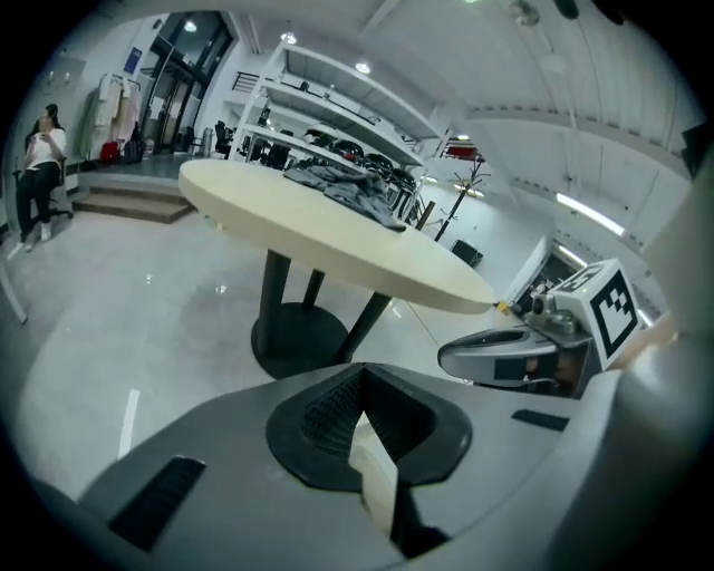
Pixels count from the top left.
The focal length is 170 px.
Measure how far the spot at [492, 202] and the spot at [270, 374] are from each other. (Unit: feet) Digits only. 20.2
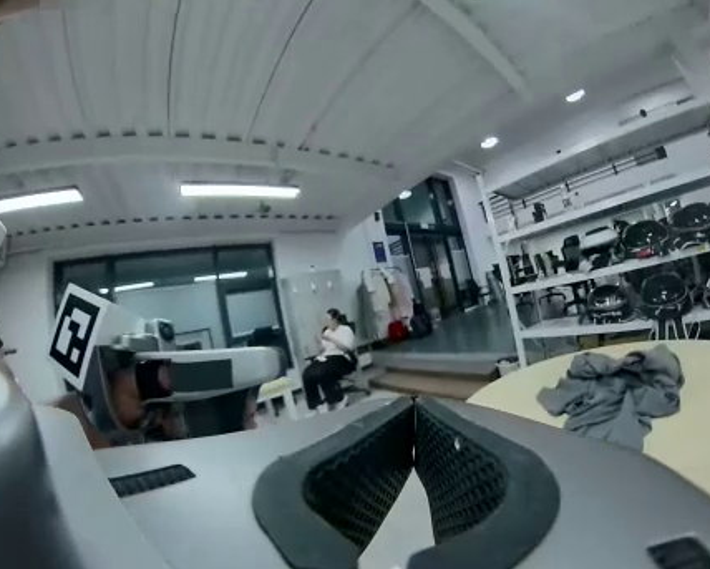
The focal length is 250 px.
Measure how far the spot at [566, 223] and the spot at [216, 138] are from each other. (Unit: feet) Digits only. 10.0
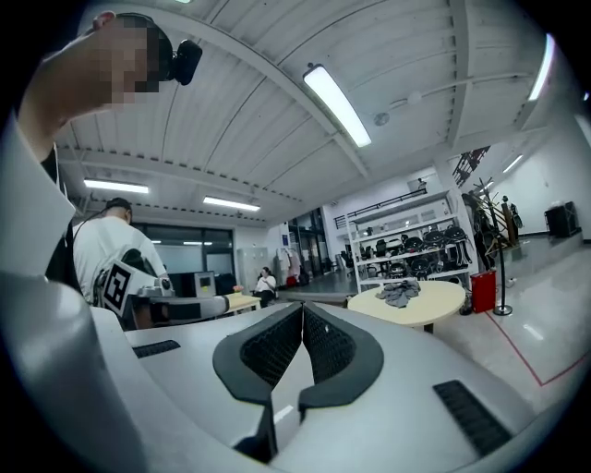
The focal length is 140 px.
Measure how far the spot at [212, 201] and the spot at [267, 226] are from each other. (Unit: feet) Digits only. 9.0
